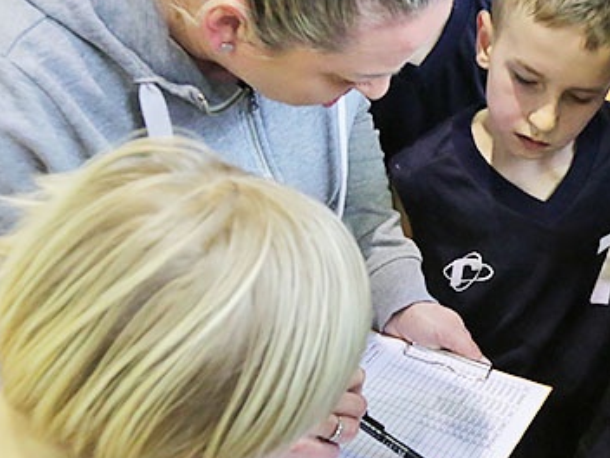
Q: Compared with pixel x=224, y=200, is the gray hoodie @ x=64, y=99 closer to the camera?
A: No
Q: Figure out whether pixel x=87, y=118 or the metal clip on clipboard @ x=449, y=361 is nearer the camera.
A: pixel x=87, y=118
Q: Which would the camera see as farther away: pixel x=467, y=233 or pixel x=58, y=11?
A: pixel x=467, y=233
